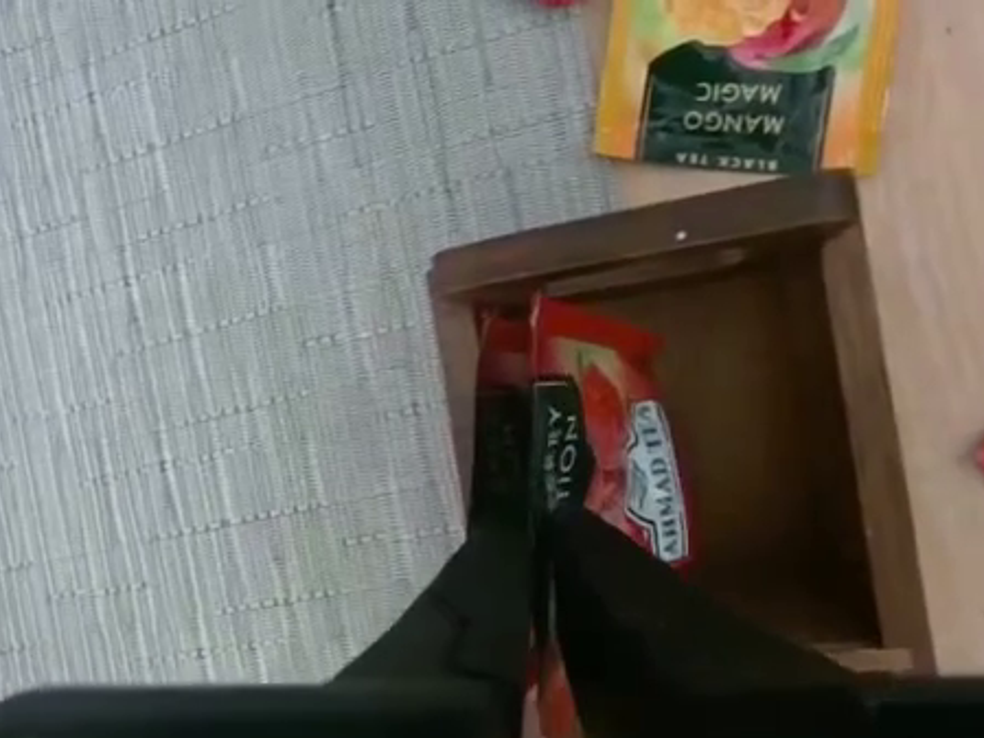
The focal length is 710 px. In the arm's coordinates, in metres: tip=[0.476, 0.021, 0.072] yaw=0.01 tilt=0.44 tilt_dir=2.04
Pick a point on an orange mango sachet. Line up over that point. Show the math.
Orange mango sachet: at (746, 77)
Going straight down, the gripper lands at: (566, 486)
Offset right in the image ≈ 0.044 m
Offset up in the image ≈ 0.098 m
Image right, in the arm's axes = (cos(yaw), sin(yaw)) = (cos(0.01), sin(0.01)) = (1.000, 0.010)
Image up, in the arm's axes = (-sin(yaw), cos(yaw)) = (-0.010, 1.000)
Move = offset right × image right + offset up × image up = 0.044 × (1.000, 0.010) + 0.098 × (-0.010, 1.000) = (0.043, 0.098) m
Goal = tip + move = (0.476, 0.021) + (0.043, 0.098) = (0.519, 0.119) m
Length of the move = √(0.043² + 0.098²) = 0.107 m
Lined up before moving (within 0.02 m)? 0.107 ≥ 0.02, so no
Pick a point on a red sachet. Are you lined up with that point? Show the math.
Red sachet: at (614, 441)
Going straight down, the gripper lands at: (566, 486)
Offset right in the image ≈ 0.012 m
Offset up in the image ≈ 0.012 m
Image right, in the arm's axes = (cos(yaw), sin(yaw)) = (cos(0.01), sin(0.01)) = (1.000, 0.010)
Image up, in the arm's axes = (-sin(yaw), cos(yaw)) = (-0.010, 1.000)
Move = offset right × image right + offset up × image up = 0.012 × (1.000, 0.010) + 0.012 × (-0.010, 1.000) = (0.012, 0.012) m
Goal = tip + move = (0.476, 0.021) + (0.012, 0.012) = (0.488, 0.033) m
Length of the move = √(0.012² + 0.012²) = 0.017 m
Lined up (within 0.02 m)? 0.017 < 0.02, so yes
